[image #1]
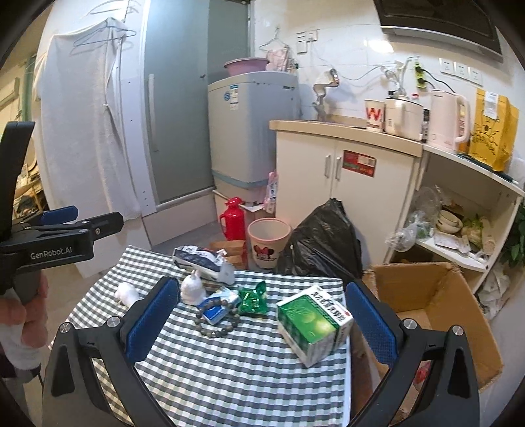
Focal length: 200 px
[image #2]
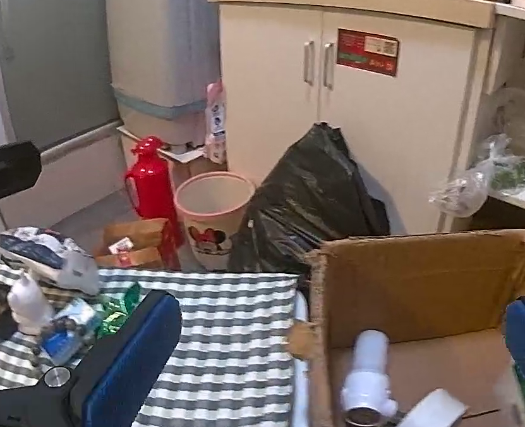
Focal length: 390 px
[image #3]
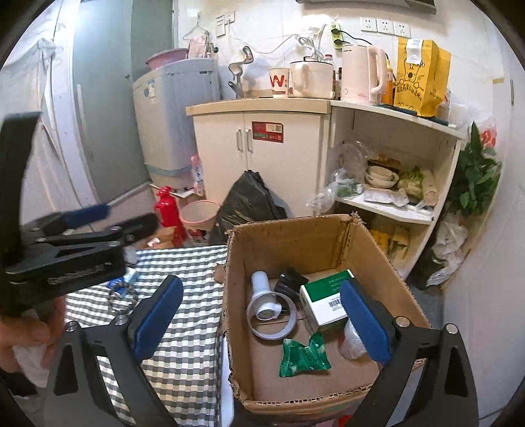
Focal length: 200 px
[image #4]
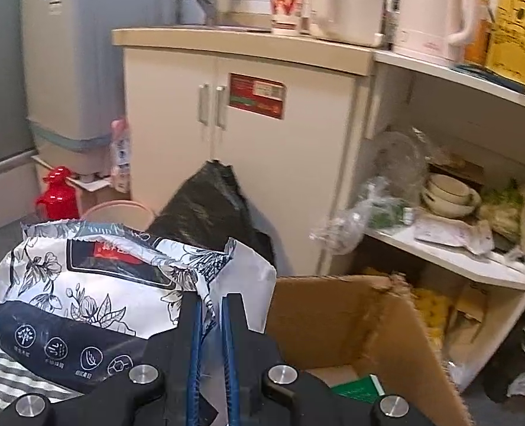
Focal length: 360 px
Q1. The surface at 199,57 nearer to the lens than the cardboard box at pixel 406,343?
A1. No

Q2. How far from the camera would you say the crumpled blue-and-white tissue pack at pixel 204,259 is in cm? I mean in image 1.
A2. Depth: 37.3 centimetres.

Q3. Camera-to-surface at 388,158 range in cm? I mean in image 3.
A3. That's 82.7 centimetres.

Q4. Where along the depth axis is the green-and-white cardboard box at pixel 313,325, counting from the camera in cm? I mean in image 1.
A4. The camera is 23.7 centimetres from the green-and-white cardboard box at pixel 313,325.

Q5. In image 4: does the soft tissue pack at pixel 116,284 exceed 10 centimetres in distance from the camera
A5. Yes

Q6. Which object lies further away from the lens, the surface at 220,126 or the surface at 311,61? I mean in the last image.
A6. The surface at 220,126 is further away.

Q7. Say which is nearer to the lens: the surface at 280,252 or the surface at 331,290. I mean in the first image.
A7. The surface at 331,290 is closer.

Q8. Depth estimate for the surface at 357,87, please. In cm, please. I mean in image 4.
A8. About 64.9 centimetres.

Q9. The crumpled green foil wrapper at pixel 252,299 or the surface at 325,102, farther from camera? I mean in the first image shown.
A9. It would be the surface at 325,102.

